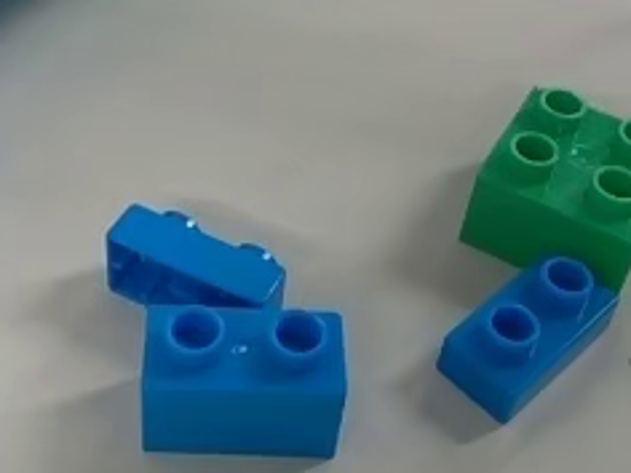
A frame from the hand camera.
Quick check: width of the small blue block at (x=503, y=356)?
0.6 in

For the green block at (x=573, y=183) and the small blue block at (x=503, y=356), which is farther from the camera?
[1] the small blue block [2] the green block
2

